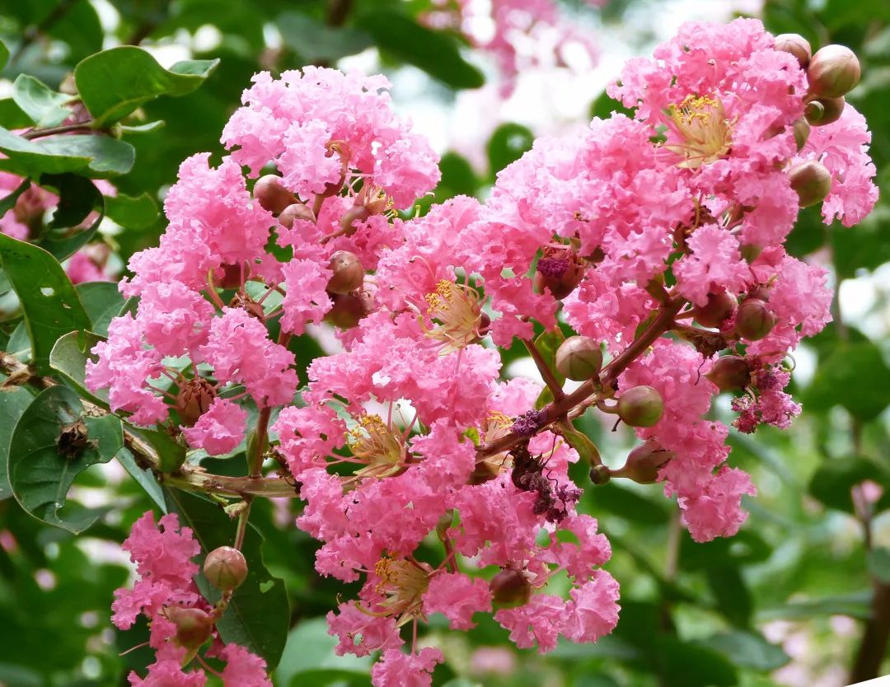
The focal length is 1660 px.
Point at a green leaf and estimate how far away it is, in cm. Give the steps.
Position in the image: (253, 595)
Endpoints: (185, 492), (279, 657)
Size in the image = √((279 - 185)² + (657 - 492)²) = 190 px
Actual size ≈ 3.7 cm
Distance from the camera = focal length · actual size / size in the image = 1660 · 3.7 / 190 = 32.3 cm
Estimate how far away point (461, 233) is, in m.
0.302
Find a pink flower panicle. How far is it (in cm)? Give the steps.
Position in the image: (460, 292)
Endpoints: (140, 527), (871, 179)
Size in the image = √((871 - 140)² + (527 - 179)²) = 810 px
Actual size ≈ 14.6 cm
Distance from the camera = focal length · actual size / size in the image = 1660 · 14.6 / 810 = 29.9 cm
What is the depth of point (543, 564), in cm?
31.1
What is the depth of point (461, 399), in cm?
29.6
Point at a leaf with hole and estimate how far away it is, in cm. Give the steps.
Position in the image: (57, 463)
Endpoints: (48, 523), (67, 388)
Size in the image = √((67 - 48)² + (523 - 388)²) = 136 px
Actual size ≈ 2.5 cm
Distance from the camera = focal length · actual size / size in the image = 1660 · 2.5 / 136 = 30.5 cm
